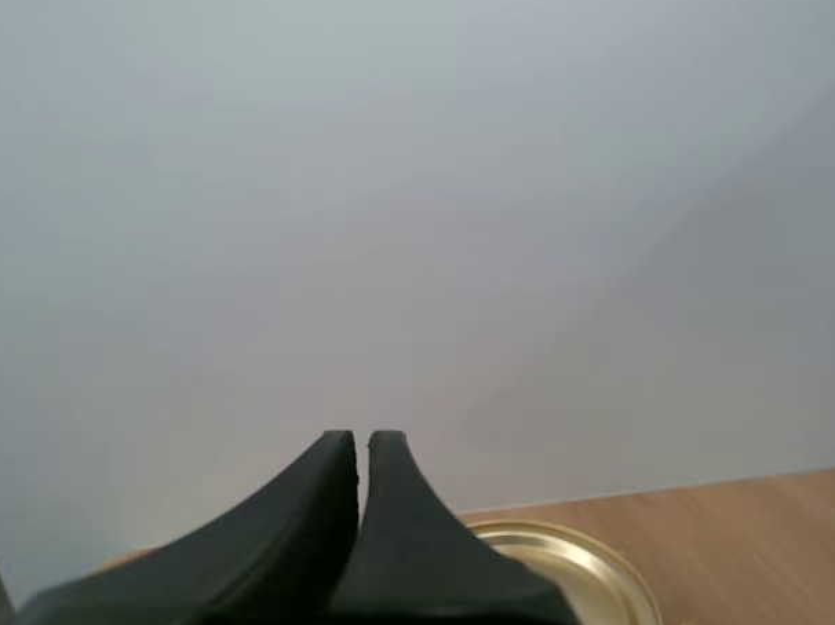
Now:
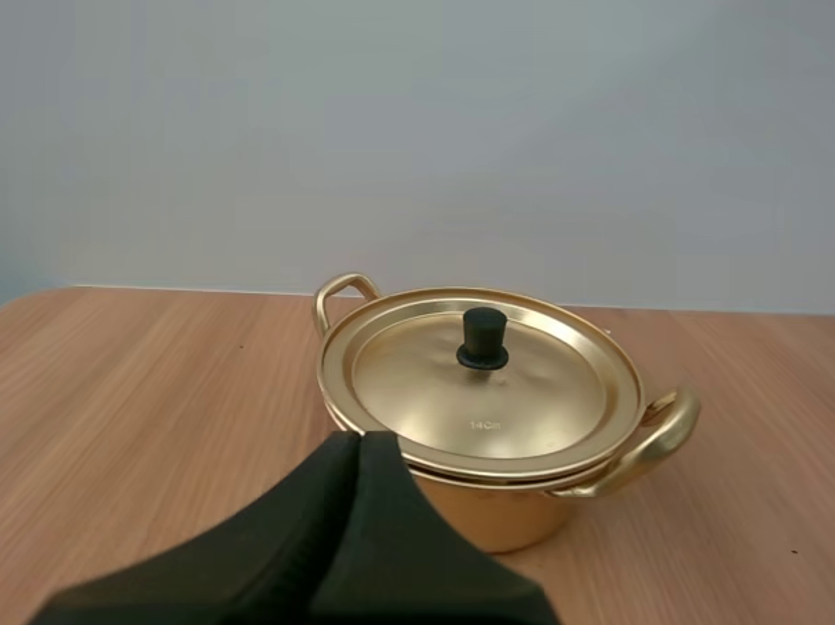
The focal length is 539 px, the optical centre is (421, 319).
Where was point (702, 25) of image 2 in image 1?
[643, 258]
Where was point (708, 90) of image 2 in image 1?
[664, 302]
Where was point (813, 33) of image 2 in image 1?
[735, 249]
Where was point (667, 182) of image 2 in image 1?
[652, 378]
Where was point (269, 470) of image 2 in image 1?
out of view
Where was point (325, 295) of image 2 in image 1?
hidden
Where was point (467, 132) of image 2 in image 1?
[470, 369]
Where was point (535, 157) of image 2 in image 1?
[531, 378]
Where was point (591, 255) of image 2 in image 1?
[601, 450]
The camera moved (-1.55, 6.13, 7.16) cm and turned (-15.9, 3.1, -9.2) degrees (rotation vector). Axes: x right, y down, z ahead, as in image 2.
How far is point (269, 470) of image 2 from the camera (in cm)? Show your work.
Same point in image 1: out of view, so can't triangulate
Depth ≈ 30.8 cm
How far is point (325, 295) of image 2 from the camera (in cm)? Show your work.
Same point in image 1: hidden, so can't triangulate
Depth ≈ 31.7 cm
